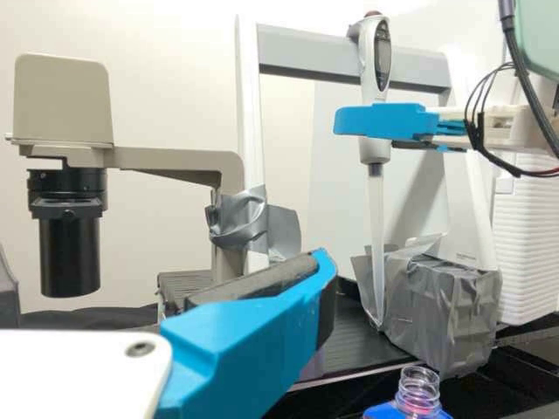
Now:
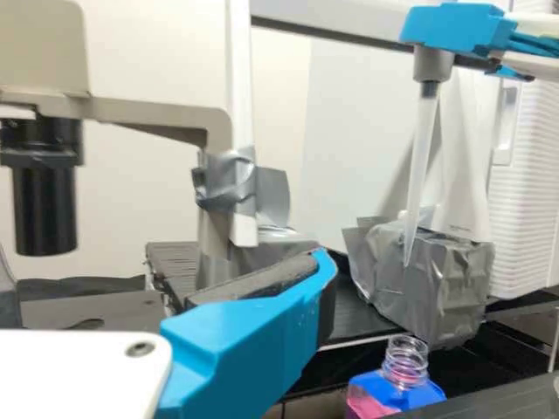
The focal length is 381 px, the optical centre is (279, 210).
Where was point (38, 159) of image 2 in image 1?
[66, 210]
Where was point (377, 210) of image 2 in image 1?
[386, 238]
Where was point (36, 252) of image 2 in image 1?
[60, 295]
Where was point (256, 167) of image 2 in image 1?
[267, 205]
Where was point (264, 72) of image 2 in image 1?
[269, 103]
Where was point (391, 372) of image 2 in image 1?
[404, 403]
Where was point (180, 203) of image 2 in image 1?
[190, 232]
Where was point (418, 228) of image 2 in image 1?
[426, 256]
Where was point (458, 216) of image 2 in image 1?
[464, 244]
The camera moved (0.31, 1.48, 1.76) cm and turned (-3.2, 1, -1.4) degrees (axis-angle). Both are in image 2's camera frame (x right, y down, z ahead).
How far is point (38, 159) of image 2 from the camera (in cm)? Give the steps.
In image 1: (66, 210)
Lens distortion: small
With the camera's turn undone = (66, 210) rotated by (3.2, -1, 1.4) degrees = (57, 183)
Shift in y = 183 - 159 = 24 px
Pixels from centre = 183 - 210 = -27 px
Depth = (focal length * move down - pixels from centre * move ahead) / shift = (381 * 1.48 - (-27) * 1.76) / 24 = (563.88 - (-47.52)) / 24 = 611.4 / 24 = 25.5 cm
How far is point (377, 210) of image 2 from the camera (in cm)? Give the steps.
In image 1: (386, 238)
Lens distortion: small
With the camera's turn undone = (386, 238) rotated by (3.2, -1, 1.4) degrees = (378, 219)
Shift in y = 219 - 210 = 9 px, too small to triangulate
Depth by eye ≈ 64.5 cm
